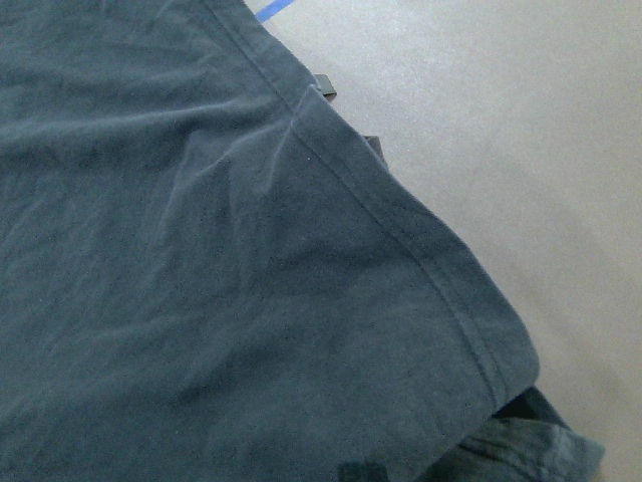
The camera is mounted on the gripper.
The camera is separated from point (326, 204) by 9.0 in.
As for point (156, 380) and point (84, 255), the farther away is point (84, 255).
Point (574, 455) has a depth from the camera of 6.9 in.
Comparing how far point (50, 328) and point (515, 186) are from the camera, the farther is point (50, 328).
